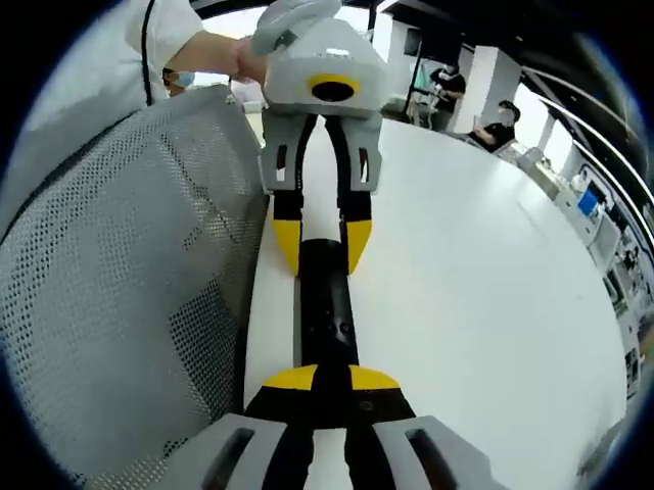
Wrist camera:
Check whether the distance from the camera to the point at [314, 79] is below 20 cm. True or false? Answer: true
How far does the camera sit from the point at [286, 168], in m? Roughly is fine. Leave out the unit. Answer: 0.15
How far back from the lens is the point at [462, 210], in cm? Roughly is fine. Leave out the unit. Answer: 29
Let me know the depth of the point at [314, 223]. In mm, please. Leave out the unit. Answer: 232
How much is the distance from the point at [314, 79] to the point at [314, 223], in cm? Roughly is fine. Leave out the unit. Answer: 16
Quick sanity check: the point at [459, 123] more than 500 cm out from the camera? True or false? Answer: false
